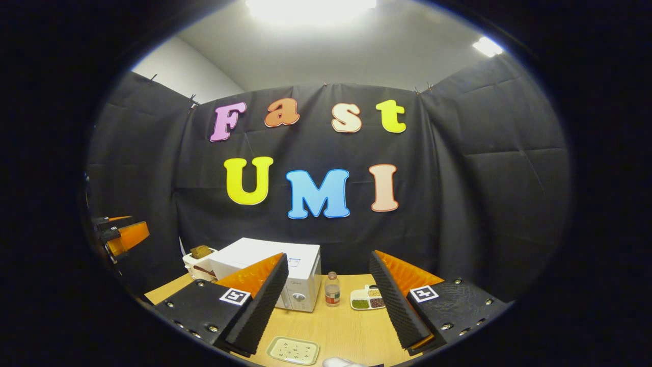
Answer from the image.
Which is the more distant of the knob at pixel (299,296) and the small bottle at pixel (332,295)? small bottle
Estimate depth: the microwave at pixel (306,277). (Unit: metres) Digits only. 0.426
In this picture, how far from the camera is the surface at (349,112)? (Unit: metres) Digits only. 0.909
